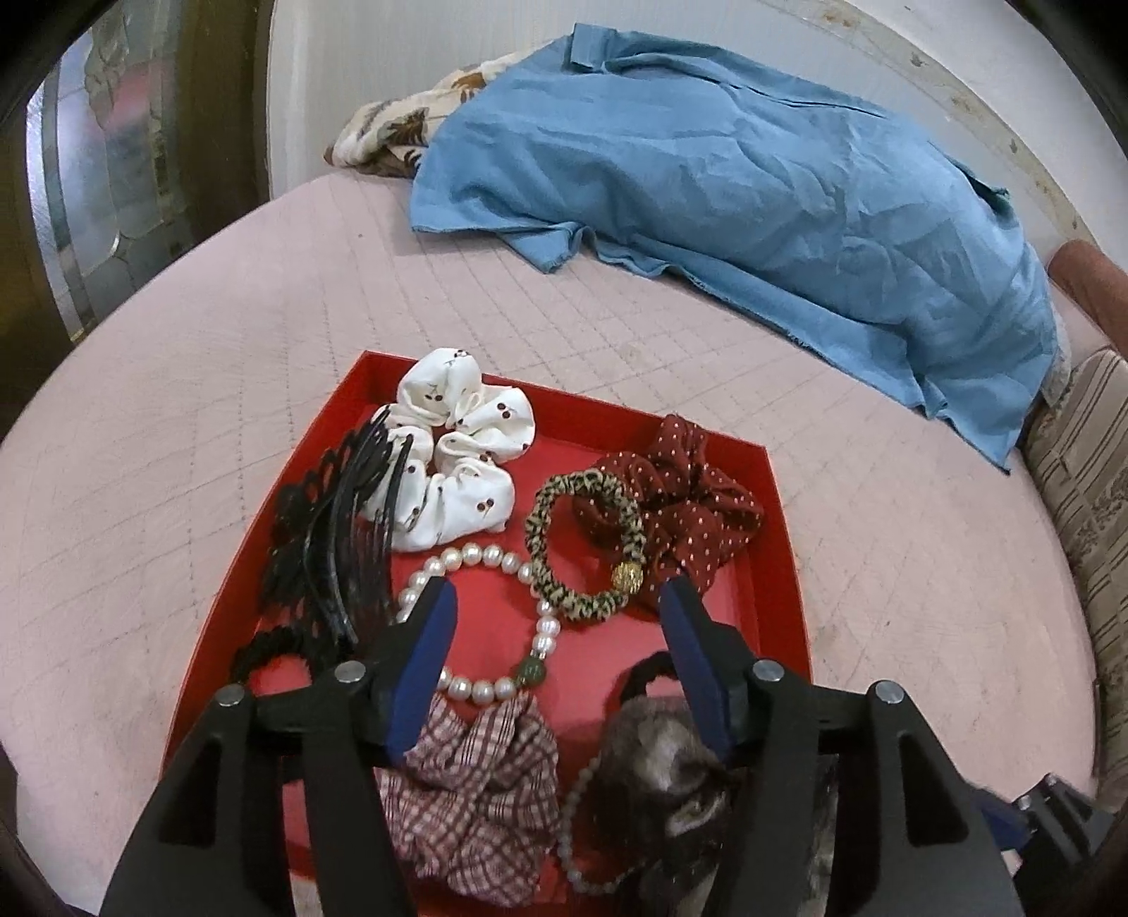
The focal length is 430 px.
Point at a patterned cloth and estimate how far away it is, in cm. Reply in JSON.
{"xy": [699, 517], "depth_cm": 18.8}
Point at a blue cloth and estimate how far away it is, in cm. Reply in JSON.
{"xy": [804, 205], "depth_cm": 36.0}
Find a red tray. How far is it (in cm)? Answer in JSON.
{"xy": [753, 593], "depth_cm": 20.6}
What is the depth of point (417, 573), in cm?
16.9
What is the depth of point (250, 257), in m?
0.338
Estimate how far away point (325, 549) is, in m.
0.136
